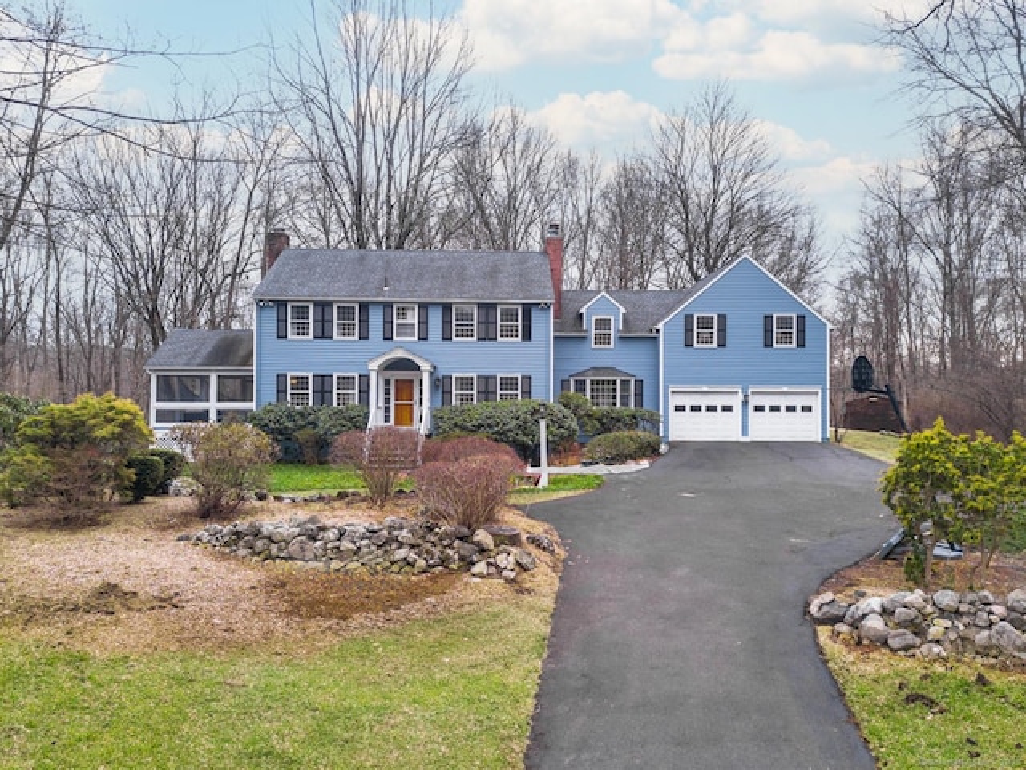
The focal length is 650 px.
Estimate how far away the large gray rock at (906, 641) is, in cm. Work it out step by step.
Edge pixels: (886, 641), (921, 641)
Real span ≈ 32.2 cm
Span in the image = 921 - 886 = 35 px
Depth = focal length · real span / span in the image = 650 · 32.2 / 35 = 598.0 cm
